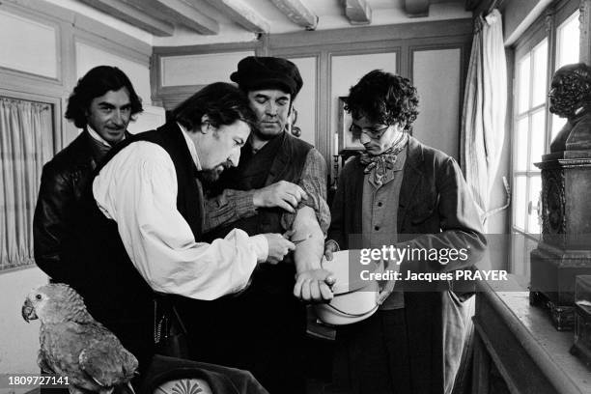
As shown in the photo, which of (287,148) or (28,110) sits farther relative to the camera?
(28,110)

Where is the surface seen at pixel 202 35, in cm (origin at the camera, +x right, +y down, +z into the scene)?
(-106, -183, 496)

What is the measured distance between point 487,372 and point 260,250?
0.92 meters

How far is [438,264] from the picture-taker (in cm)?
156

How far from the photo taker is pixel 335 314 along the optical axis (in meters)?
1.32

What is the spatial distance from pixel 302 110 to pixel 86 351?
3935 millimetres

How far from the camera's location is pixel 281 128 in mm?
1669

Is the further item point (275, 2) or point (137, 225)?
point (275, 2)

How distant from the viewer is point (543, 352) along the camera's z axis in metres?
0.89

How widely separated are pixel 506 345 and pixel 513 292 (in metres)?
0.24

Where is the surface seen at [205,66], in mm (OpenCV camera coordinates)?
(-1030, -1492, 4996)

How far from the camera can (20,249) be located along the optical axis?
3.38m

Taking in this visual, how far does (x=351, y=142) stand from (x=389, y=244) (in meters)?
3.09

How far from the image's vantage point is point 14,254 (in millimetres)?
3340

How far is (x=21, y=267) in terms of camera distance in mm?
3391

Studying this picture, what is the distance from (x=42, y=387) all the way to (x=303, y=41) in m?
4.11

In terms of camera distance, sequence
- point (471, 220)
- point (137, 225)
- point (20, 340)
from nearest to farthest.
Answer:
1. point (137, 225)
2. point (471, 220)
3. point (20, 340)

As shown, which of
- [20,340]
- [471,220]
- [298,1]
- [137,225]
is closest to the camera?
[137,225]

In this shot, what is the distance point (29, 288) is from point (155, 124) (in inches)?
79.1

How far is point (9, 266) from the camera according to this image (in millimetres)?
3303

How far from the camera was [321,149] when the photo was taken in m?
4.69

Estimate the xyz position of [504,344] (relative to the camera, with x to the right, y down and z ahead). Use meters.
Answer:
(0.58, 0.41, 1.21)

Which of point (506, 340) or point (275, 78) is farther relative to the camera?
point (275, 78)
